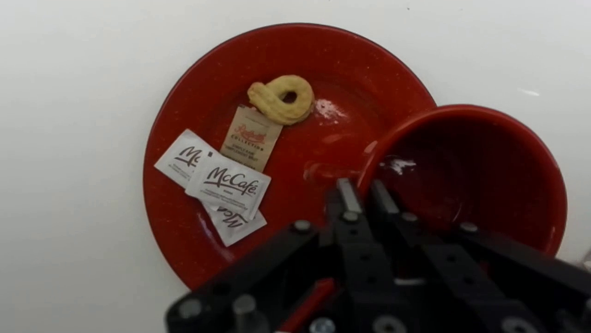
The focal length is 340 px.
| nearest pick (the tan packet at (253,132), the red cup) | the red cup |
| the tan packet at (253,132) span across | 4.0 centimetres |
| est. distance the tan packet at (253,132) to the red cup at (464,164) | 16.5 centimetres |
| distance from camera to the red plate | 28.5 centimetres |
